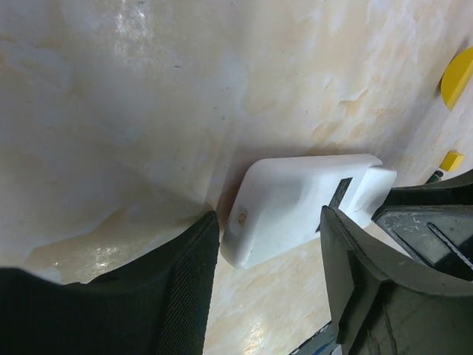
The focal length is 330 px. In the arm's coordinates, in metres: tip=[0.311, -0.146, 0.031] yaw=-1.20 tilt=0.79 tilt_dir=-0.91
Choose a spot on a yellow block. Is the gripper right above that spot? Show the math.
Yellow block: at (462, 66)
Spot straight below the gripper: (272, 215)
Offset right in the picture ~ 0.217 m
Offset up in the picture ~ 0.013 m
Picture right, in the arm's axes = (cos(yaw), sin(yaw)) = (cos(-1.20), sin(-1.20)) = (0.362, -0.932)
Picture up, in the arm's axes = (-sin(yaw), cos(yaw)) = (0.932, 0.362)
Move = offset right * picture right + offset up * picture up = 0.217 * (0.362, -0.932) + 0.013 * (0.932, 0.362) = (0.091, -0.198) m
New position = tip + move = (0.311, -0.146) + (0.091, -0.198) = (0.402, -0.344) m
Distance to move = sqrt(0.091**2 + (-0.198)**2) = 0.218 m
Lined up (within 0.02 m)? 0.218 >= 0.02, so no
